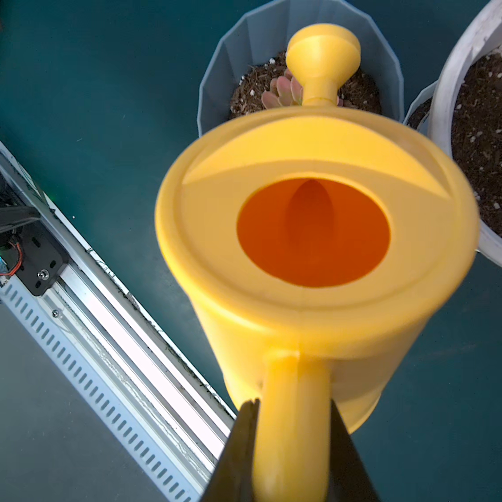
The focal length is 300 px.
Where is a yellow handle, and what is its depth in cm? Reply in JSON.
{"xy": [292, 433], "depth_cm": 5.6}
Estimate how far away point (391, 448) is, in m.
0.334
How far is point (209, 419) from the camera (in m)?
0.371
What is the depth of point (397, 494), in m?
0.336
